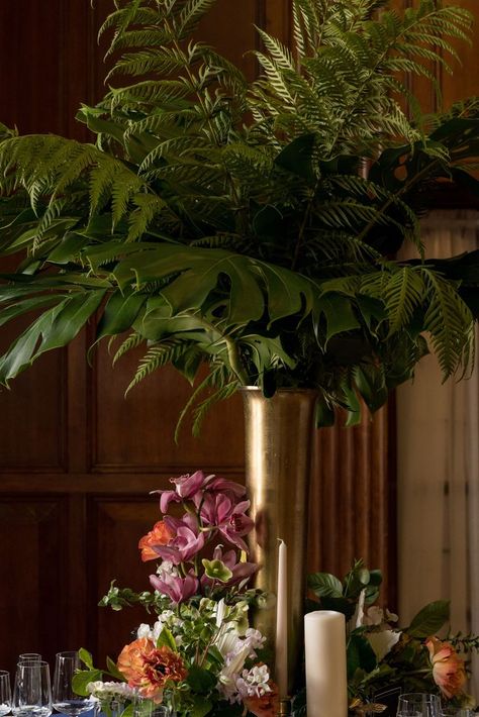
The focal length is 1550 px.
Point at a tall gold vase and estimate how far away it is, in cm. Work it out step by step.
Pixel: (279, 499)
Endpoints: (276, 393), (291, 687)
Apparent span = sqrt((291 - 276)^2 + (687 - 393)^2) = 294 px
Real span: about 56.0 cm
Depth = focal length * real span / apparent span = 1550 * 56.0 / 294 = 295.2 cm
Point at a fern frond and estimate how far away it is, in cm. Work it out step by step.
Pixel: (447, 323)
Endpoints: (436, 272), (456, 370)
Apparent span = sqrt((456 - 436)^2 + (370 - 272)^2) = 100 px
Real span: about 17.5 cm
Depth = focal length * real span / apparent span = 1550 * 17.5 / 100 = 271.2 cm
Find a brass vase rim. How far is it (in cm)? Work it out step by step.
Pixel: (280, 390)
Endpoints: (238, 389), (318, 391)
Apparent span = sqrt((318 - 238)^2 + (391 - 389)^2) = 80 px
Real span: about 15.4 cm
Depth = focal length * real span / apparent span = 1550 * 15.4 / 80 = 298.4 cm
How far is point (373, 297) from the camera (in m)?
2.698
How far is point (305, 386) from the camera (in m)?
2.992
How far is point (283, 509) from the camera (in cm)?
292.9
